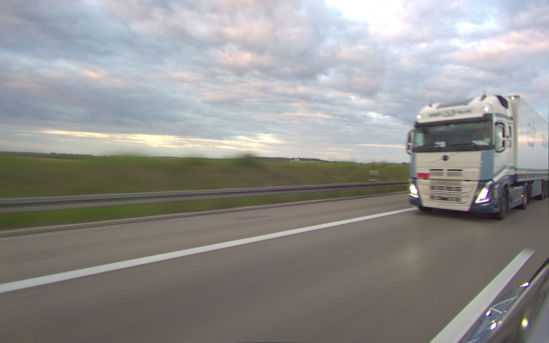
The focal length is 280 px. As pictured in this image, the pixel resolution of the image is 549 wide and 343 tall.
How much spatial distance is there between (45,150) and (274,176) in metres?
9.26

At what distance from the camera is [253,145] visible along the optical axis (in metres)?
14.2

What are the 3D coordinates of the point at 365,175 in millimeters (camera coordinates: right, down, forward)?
(6668, 480, 19956)

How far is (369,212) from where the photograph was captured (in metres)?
9.73

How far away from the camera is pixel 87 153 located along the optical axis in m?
10.1

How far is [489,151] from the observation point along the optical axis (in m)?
8.18

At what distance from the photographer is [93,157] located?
10.4 metres

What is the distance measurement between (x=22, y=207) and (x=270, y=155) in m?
10.7

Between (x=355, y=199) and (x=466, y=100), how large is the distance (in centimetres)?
614

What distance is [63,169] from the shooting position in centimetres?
912

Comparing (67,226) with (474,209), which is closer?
(67,226)

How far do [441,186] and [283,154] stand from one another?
859cm

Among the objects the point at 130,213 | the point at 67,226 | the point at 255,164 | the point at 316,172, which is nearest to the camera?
the point at 67,226

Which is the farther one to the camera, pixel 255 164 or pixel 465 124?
pixel 255 164

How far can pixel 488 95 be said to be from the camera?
28.9 feet

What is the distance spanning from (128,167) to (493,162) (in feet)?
39.1

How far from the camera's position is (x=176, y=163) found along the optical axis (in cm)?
1182

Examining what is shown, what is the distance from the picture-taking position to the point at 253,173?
13.9m

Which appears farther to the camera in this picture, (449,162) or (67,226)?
(449,162)

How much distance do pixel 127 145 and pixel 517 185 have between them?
562 inches

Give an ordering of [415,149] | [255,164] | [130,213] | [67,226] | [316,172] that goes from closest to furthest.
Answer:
[67,226] < [130,213] < [415,149] < [255,164] < [316,172]

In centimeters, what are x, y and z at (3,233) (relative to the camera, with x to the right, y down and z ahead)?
(-556, 131, 589)

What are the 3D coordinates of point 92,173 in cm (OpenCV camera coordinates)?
(-604, 16, 964)
